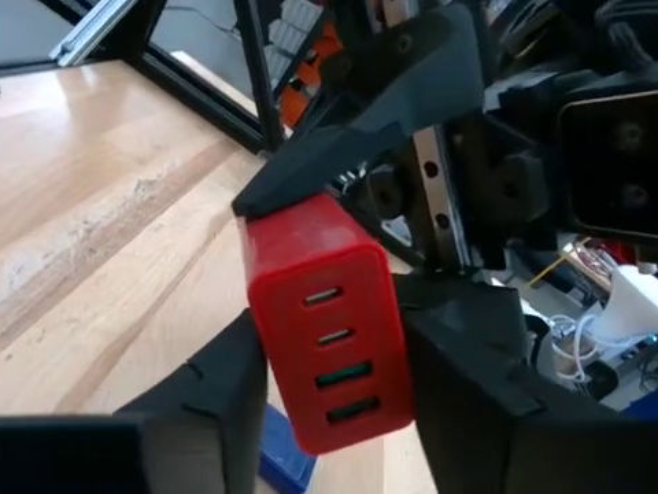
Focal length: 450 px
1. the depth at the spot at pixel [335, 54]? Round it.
16 cm
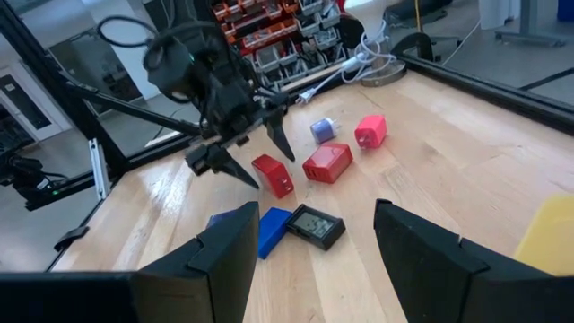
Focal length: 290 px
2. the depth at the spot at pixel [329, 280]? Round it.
27 cm
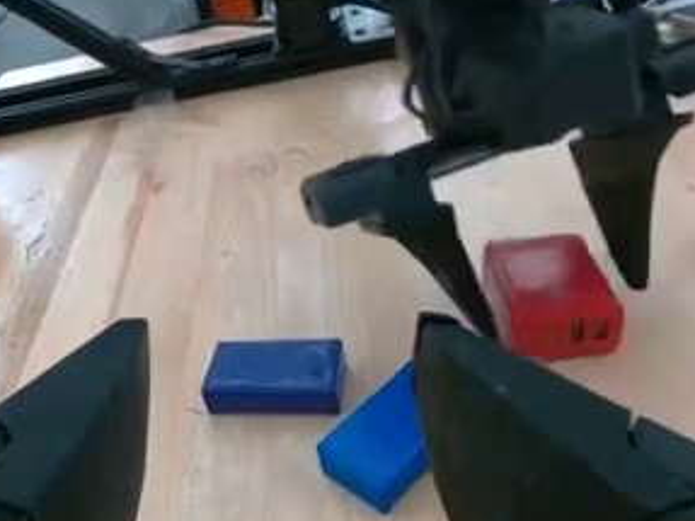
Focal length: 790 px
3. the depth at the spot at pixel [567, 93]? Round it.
30 cm
